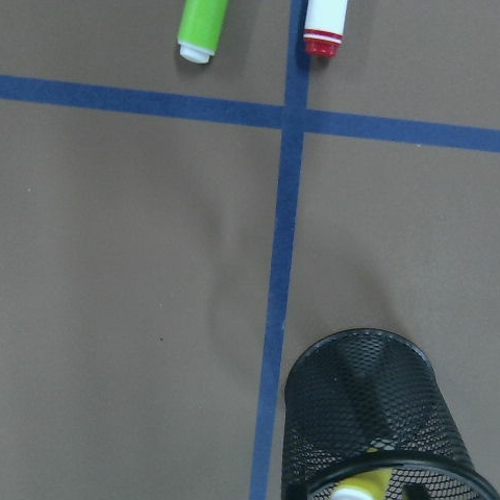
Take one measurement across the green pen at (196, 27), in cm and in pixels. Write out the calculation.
True size ≈ 1.5 cm
Endpoints: (180, 24), (219, 33)
Size in pixels = sqrt((219 - 180)^2 + (33 - 24)^2) = 40 px
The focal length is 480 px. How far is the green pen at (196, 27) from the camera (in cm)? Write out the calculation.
Depth = focal length * true size / size in pixels = 480 * 1.5 / 40 = 18.0 cm
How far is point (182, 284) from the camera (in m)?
0.238
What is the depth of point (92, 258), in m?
0.231
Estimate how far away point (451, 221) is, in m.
0.233
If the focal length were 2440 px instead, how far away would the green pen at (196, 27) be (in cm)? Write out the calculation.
Depth = focal length * true size / size in pixels = 2440 * 1.5 / 40 = 91.5 cm
